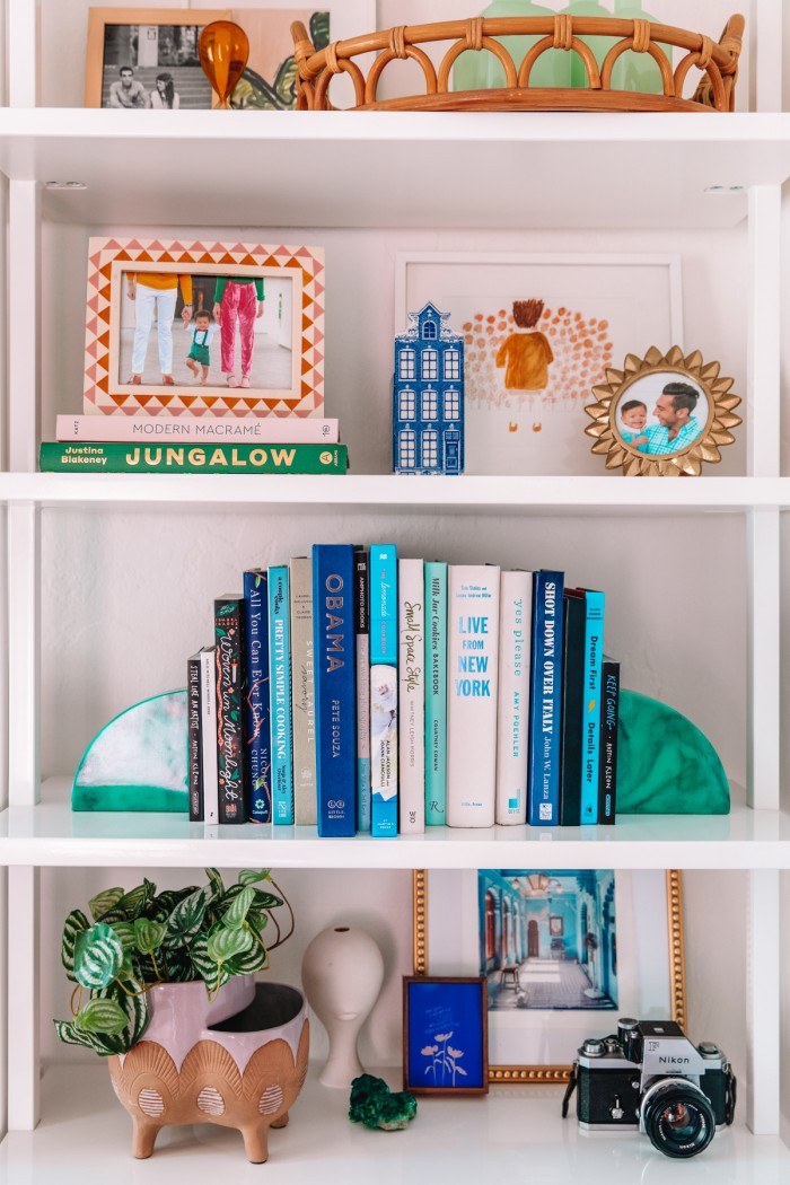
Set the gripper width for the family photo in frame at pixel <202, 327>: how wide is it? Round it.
0.2m
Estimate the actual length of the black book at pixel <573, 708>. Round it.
0.2m
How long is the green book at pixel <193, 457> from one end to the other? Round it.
0.3m
